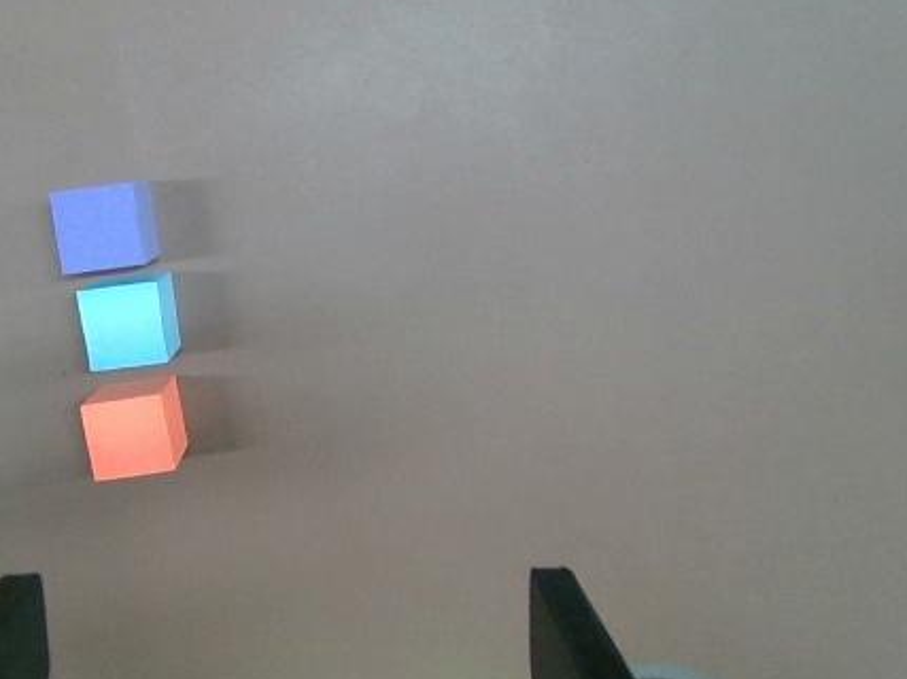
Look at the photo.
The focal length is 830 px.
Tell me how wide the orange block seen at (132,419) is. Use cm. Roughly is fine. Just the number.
7

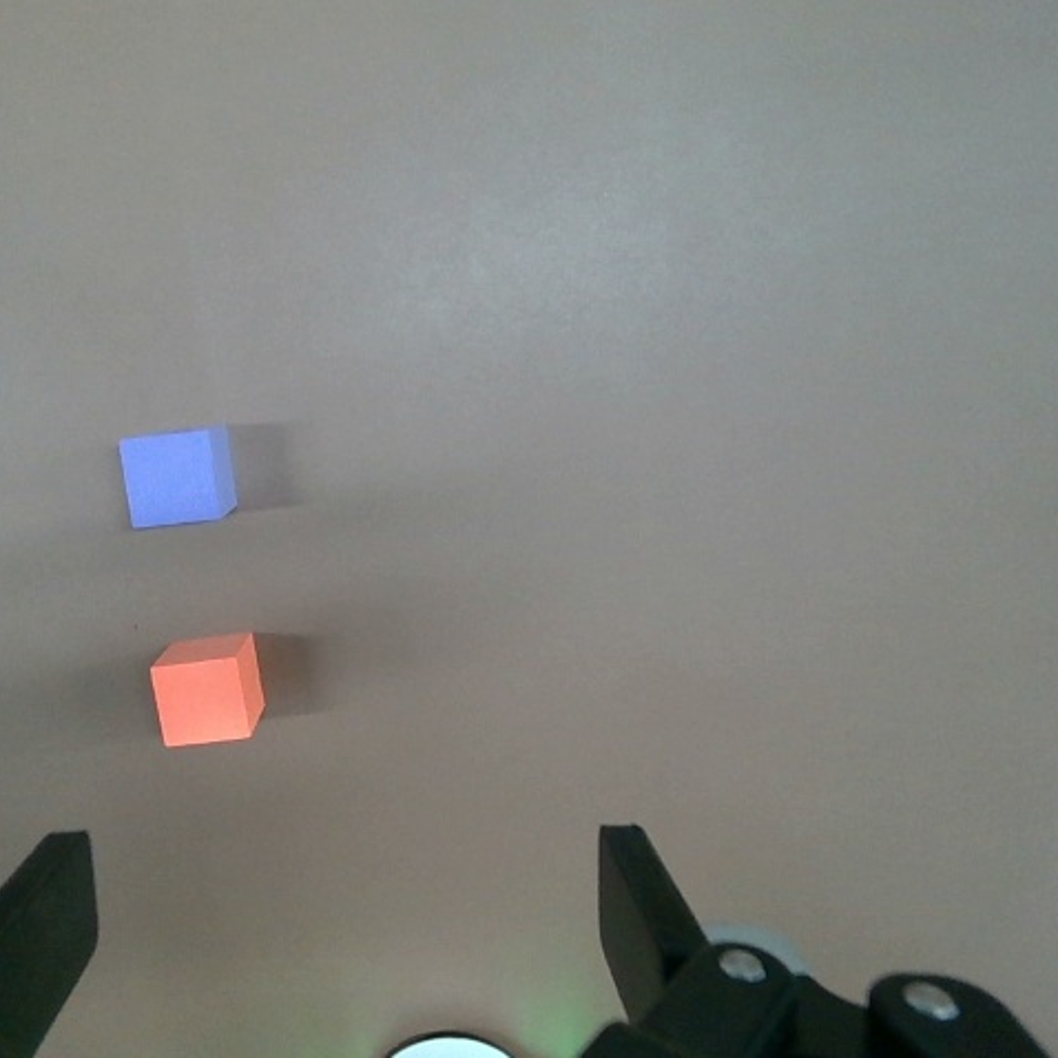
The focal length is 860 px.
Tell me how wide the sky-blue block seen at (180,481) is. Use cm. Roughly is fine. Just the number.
7

